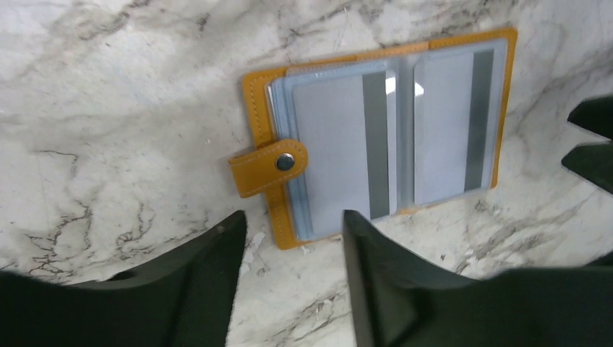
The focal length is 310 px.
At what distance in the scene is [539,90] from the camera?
0.20 metres

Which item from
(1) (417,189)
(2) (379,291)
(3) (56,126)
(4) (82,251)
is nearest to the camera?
(2) (379,291)

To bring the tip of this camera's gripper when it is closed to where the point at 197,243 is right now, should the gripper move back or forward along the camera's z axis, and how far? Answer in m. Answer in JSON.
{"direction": "back", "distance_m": 0.050}

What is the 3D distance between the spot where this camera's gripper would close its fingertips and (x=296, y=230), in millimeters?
36

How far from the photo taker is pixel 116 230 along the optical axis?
15.9 cm

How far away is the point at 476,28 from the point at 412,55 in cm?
4.6

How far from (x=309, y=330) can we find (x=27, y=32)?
0.23 meters

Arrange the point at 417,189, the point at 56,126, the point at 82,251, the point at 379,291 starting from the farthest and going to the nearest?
the point at 417,189 → the point at 82,251 → the point at 56,126 → the point at 379,291

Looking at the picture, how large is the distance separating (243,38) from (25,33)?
0.272ft

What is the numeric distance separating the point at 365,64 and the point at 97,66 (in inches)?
4.66

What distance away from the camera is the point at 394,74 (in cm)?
16.0

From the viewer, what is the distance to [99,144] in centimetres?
14.2

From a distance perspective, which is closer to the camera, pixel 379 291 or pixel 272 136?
pixel 379 291

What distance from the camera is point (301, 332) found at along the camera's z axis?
22.6 centimetres

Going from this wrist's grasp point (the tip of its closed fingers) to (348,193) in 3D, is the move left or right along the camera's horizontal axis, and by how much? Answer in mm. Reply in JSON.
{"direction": "right", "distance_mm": 29}

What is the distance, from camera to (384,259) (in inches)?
3.39

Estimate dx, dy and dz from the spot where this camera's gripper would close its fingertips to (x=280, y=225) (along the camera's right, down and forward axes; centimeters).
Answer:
(-0.9, 0.9, 3.1)

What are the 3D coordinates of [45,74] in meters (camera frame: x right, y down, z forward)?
(-0.108, -0.042, 0.127)

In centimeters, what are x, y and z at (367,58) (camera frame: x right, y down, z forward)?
(2.9, -6.1, 15.8)

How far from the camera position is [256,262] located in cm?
19.2

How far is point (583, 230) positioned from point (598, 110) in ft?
0.56

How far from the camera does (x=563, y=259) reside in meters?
0.29

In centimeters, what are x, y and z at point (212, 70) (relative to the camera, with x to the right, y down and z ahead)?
(-4.5, -4.9, 14.4)

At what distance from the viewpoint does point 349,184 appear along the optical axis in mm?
176

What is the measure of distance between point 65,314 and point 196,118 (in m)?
0.12

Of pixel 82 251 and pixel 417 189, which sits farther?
pixel 417 189
